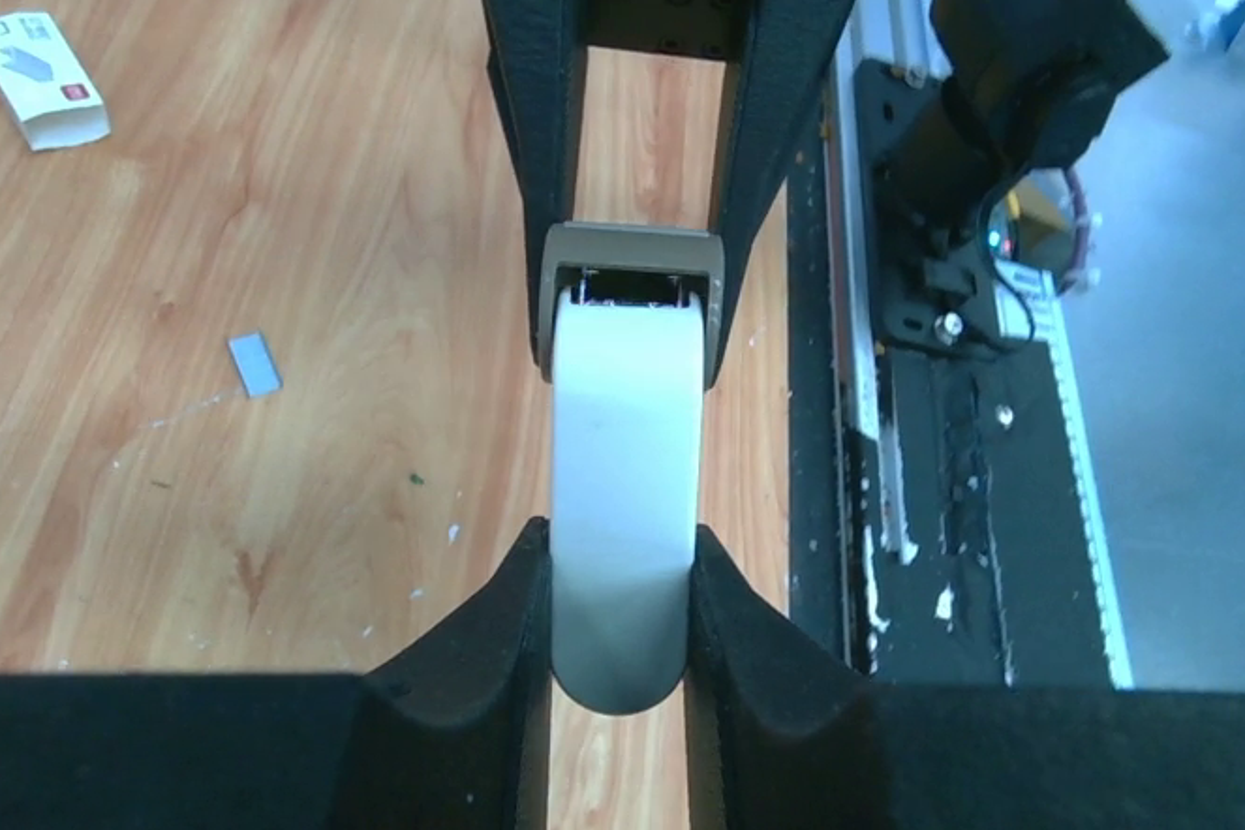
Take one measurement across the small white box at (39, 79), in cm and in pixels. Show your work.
Actual span ~ 3.1 cm
Opposite edges: (5, 99), (75, 59)
Span in pixels = sqrt((75 - 5)**2 + (99 - 59)**2) = 81 px
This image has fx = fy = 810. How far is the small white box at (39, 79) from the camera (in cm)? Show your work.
Distance from the camera = focal length * actual span / span in pixels = 810 * 3.1 / 81 = 31.0 cm
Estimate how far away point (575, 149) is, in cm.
14.7
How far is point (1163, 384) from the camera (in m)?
0.445
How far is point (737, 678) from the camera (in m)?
0.076
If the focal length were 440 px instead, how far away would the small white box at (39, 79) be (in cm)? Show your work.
Distance from the camera = focal length * actual span / span in pixels = 440 * 3.1 / 81 = 16.8 cm
